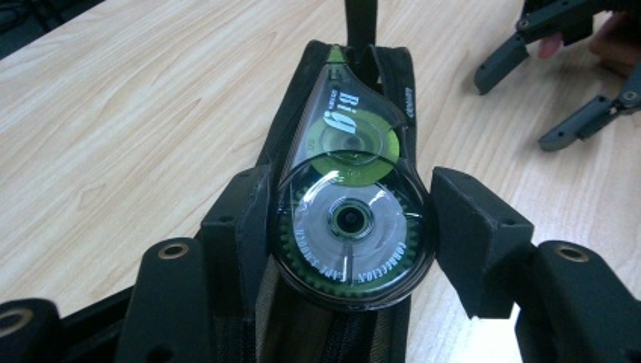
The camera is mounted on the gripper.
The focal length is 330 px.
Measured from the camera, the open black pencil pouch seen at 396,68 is 16.9 cm away.
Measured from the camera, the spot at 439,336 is 16.2 cm away.
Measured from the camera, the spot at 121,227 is 20.0 cm away.
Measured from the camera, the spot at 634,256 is 17.9 cm away.
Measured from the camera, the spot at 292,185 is 9.1 cm away.
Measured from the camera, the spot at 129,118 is 24.8 cm away.
